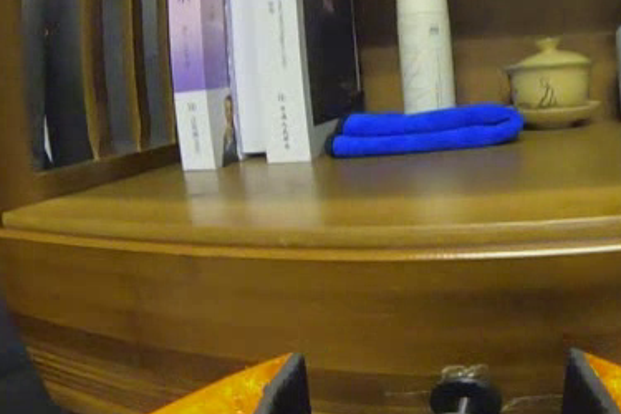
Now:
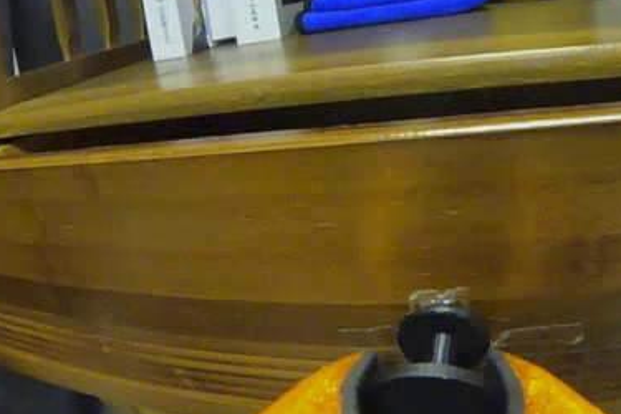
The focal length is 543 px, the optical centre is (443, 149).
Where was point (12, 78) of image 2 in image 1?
[39, 171]
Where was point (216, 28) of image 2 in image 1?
[246, 141]
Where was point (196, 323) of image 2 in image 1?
out of view
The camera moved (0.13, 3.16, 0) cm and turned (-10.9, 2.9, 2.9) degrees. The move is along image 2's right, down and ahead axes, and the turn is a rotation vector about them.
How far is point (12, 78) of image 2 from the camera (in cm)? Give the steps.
In image 1: (39, 171)
Lens distortion: too large to triangulate
Depth ≈ 24.2 cm
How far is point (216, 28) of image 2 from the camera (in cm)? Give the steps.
In image 1: (246, 141)
Lens distortion: too large to triangulate
Depth ≈ 36.9 cm
